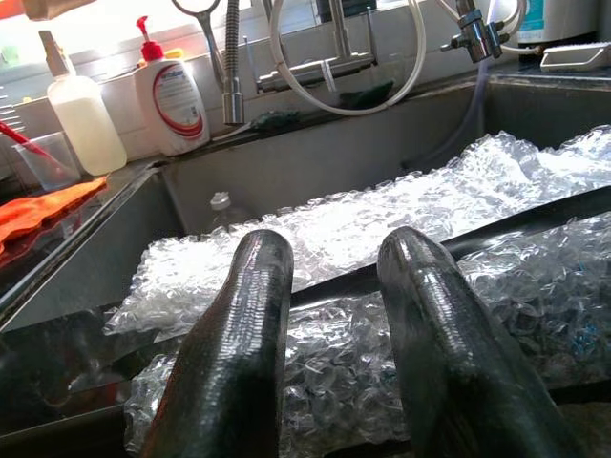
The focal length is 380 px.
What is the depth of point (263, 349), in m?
0.062
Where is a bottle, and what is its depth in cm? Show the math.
Pixel: (170, 102)
Edge pixels: (136, 93), (191, 75)
Apparent size = √((191 − 136)² + (93 − 75)²) = 58 px
Physical size ≈ 8.2 cm
Distance = focal length × physical size ÷ apparent size = 380 × 8.2 ÷ 58 = 53.7 cm
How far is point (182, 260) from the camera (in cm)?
17.3
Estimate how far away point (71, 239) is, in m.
0.334
